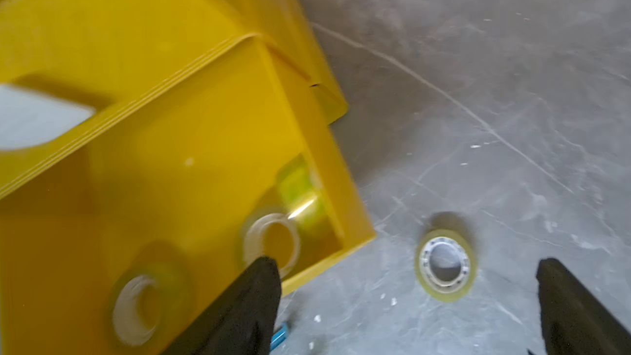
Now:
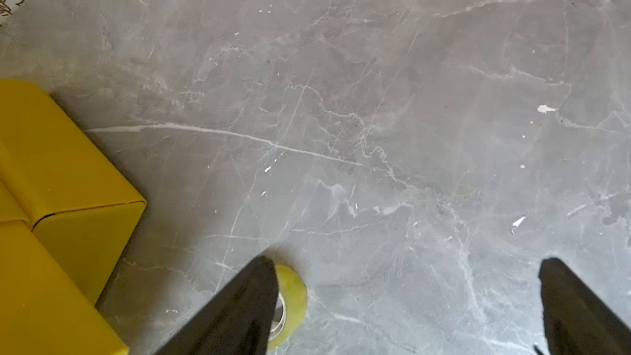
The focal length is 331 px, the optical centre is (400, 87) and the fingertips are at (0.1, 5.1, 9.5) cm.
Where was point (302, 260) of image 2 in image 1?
[482, 240]
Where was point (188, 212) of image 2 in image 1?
[381, 140]
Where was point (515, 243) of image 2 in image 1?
out of view
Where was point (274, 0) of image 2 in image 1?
[534, 12]
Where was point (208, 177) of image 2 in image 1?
[412, 122]
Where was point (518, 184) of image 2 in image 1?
out of view
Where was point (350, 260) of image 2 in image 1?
[531, 267]
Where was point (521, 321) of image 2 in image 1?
out of view
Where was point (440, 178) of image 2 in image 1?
out of view
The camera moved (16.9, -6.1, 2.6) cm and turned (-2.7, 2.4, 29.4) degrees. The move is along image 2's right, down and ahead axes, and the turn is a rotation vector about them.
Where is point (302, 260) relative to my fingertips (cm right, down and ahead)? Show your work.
Match in image 1: (482, 240)
Lens distortion: small
Without the rotation = (482, 240) rotated by (2.7, -2.4, -29.4) degrees = (525, 166)
Disparity in x = 525 - 302 = 223 px
Pixels from centre = 525 - 400 = 125 px
Depth = (focal length * move right - pixels from centre * move ahead) / disparity = (331 * 16.9 - 125 * 2.6) / 223 = (5593.9 - 325) / 223 = 5268.9 / 223 = 23.6 cm
Right of the camera ~ -7.0 cm
Down from the camera ~ 11.5 cm
Offset = (right, down, depth) - fingertips = (-7.0, 11.5, 23.6) - (0.1, 5.1, 9.5) = (-7.1, 6.4, 14.1) cm
Between the fingers? no
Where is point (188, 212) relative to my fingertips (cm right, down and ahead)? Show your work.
Match in image 1: (381, 140)
Lens distortion: small
Without the rotation = (381, 140) rotated by (2.7, -2.4, -29.4) degrees = (392, 131)
Disparity in x = 392 - 188 = 204 px
Pixels from centre = 392 - 400 = -8 px
Depth = (focal length * move right - pixels from centre * move ahead) / disparity = (331 * 16.9 - (-8) * 2.6) / 204 = (5593.9 - (-20.8)) / 204 = 5614.7 / 204 = 27.5 cm
Right of the camera ~ -17.8 cm
Down from the camera ~ 9.7 cm
Offset = (right, down, depth) - fingertips = (-17.8, 9.7, 27.5) - (0.1, 5.1, 9.5) = (-17.9, 4.6, 18.0) cm
Between the fingers? no
